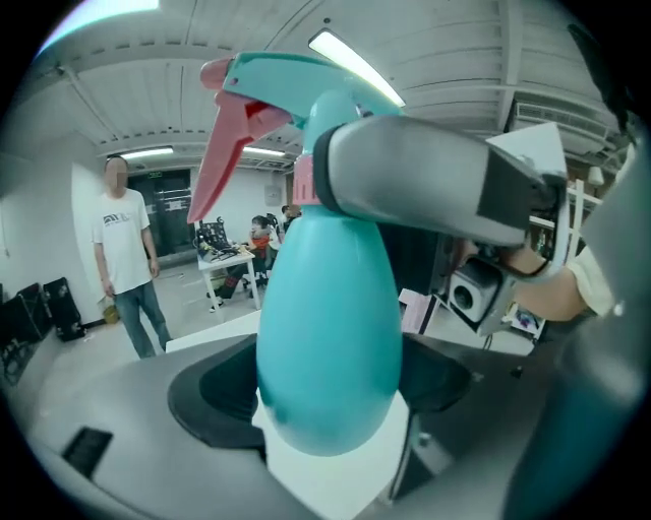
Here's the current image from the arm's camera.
Prompt: I want to know how far the point at (286,136) is from the camera.
(A) 32 ft
(B) 58 ft
(C) 10 ft
(D) 18 ft
Response: C

Prompt: Find the depth of the point at (245,165).
(A) 13 ft
(B) 8 ft
Response: A

Prompt: What's the depth of the point at (234,256) in this frame?
(A) 2 ft
(B) 6 ft
(C) 3 ft
(D) 1 ft
Response: B

Prompt: Estimate, in the real 3D scene, the distance from the point at (245,165) to the point at (282,139).
(A) 1 ft
(B) 3 ft
(C) 6 ft
(D) 2 ft
Response: C

Prompt: Need depth of the point at (296,149) from the camera.
(A) 6 ft
(B) 3 ft
(C) 12 ft
(D) 2 ft
Response: C

Prompt: Which is the closer of the two, the point at (269,259) or the point at (282,139)?
(A) the point at (269,259)
(B) the point at (282,139)
Response: A

Prompt: What depth would a depth sensor at the camera report for the point at (421,315)?
(A) 4 ft
(B) 2 ft
Response: A

